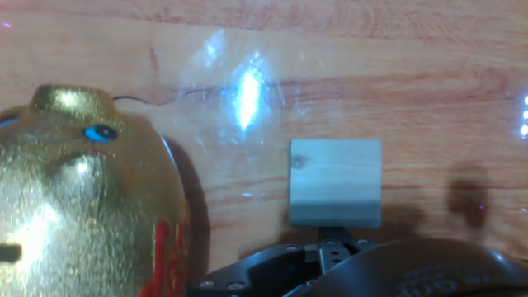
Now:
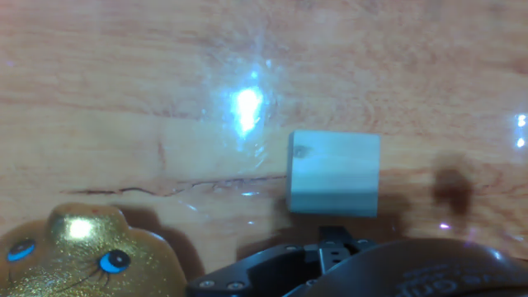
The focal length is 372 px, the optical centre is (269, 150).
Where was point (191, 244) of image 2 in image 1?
[186, 153]
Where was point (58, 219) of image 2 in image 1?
[43, 92]
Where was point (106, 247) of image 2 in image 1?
[93, 119]
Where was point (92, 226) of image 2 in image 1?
[79, 98]
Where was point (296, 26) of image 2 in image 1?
out of view
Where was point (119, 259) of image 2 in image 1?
[105, 132]
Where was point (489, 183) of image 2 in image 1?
[495, 88]
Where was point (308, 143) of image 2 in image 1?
moved
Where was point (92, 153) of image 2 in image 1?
[84, 60]
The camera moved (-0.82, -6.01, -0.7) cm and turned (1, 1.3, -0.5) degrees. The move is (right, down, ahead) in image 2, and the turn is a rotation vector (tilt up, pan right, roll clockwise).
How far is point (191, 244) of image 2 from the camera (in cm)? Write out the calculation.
In image 1: (186, 153)
Lens distortion: small
Corrected for the turn = (186, 153) rotated by (-1, -1.3, 0.5) degrees = (177, 159)
Shift in y = 159 - 244 = -85 px
Pixels from centre = 159 - 150 = 9 px
Depth = (focal length * move down - pixels from centre * move ahead) / shift = (372 * (-6.01) - 9 * (-0.7)) / (-85) = (-2235.72 - (-6.3)) / (-85) = -2229.42 / (-85) = 26.2 cm
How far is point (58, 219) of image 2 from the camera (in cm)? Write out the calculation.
In image 1: (43, 92)
Lens distortion: small
Corrected for the turn = (43, 92) rotated by (-1, -1.3, 0.5) degrees = (32, 96)
Shift in y = 96 - 219 = -123 px
Pixels from centre = 96 - 150 = -54 px
Depth = (focal length * move down - pixels from centre * move ahead) / shift = (372 * (-6.01) - (-54) * (-0.7)) / (-123) = (-2235.72 - 37.8) / (-123) = -2273.52 / (-123) = 18.5 cm
